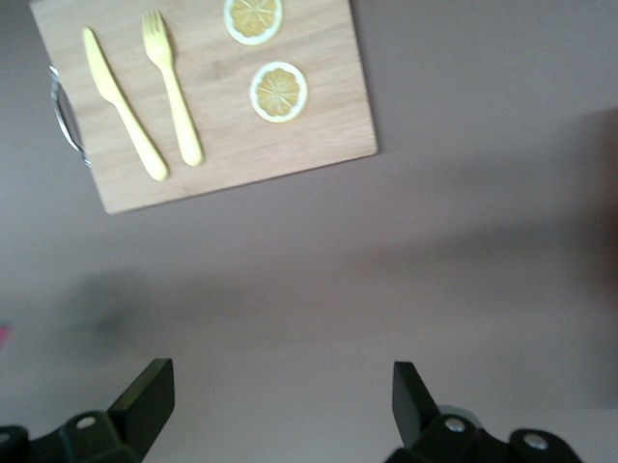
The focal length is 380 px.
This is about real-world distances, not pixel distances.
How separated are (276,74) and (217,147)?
0.100 meters

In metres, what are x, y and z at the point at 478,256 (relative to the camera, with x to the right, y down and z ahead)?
(0.182, 0.025, 0.405)

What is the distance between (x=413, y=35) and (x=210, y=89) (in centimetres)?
21.1

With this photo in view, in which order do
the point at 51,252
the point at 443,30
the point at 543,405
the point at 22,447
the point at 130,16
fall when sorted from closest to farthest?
the point at 22,447 < the point at 443,30 < the point at 130,16 < the point at 543,405 < the point at 51,252

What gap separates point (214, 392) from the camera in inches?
20.15

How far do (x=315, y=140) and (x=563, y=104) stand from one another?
24.2cm

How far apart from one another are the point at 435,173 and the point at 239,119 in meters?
0.213

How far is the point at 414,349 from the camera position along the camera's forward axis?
1.464 ft

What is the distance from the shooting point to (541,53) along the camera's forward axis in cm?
34.7

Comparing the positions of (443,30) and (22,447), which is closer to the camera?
(22,447)

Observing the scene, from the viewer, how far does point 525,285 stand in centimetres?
40.5

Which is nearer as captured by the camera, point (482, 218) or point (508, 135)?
point (508, 135)

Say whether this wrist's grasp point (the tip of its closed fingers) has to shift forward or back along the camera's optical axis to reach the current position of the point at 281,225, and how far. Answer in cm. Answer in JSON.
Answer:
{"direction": "forward", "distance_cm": 26.9}

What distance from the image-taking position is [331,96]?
374 millimetres

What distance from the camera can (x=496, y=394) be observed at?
44.4cm

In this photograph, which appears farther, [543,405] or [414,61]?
[543,405]

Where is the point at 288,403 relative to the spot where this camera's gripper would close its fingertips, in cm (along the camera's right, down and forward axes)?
(-2.0, 16.8, 33.3)

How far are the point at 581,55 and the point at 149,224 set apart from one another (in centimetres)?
49.0

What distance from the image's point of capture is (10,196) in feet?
1.587

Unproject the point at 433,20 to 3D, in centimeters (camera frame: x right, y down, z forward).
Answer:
(11.6, -20.3, 35.4)

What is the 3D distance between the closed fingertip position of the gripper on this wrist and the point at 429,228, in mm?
287

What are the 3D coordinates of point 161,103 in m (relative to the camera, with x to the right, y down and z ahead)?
(-0.163, -0.141, 0.404)

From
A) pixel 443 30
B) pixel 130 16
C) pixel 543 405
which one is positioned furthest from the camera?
pixel 543 405

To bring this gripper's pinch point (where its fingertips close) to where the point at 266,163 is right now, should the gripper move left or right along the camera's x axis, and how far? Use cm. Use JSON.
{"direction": "left", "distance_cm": 3.8}

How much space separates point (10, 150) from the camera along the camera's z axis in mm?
466

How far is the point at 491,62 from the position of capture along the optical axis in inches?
13.98

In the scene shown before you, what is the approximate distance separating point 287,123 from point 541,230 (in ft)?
0.943
